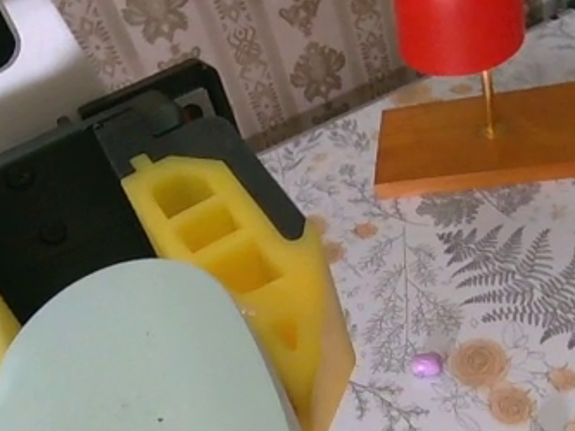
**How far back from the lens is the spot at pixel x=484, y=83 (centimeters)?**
It's 59.0 centimeters away.

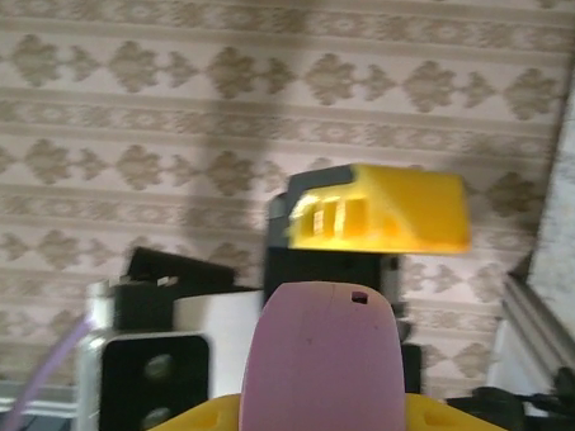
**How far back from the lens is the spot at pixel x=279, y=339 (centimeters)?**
It's 8.5 centimeters away.

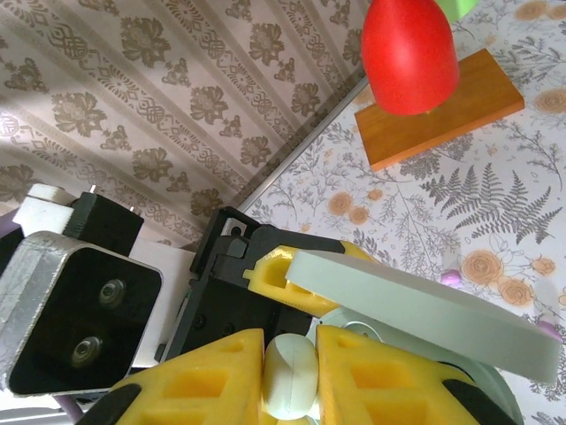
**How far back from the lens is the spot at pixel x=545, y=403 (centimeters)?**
It's 31.5 centimeters away.

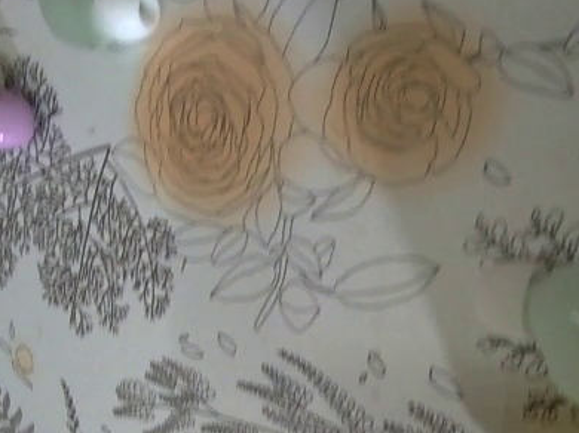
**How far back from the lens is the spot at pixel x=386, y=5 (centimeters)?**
It's 9.8 centimeters away.

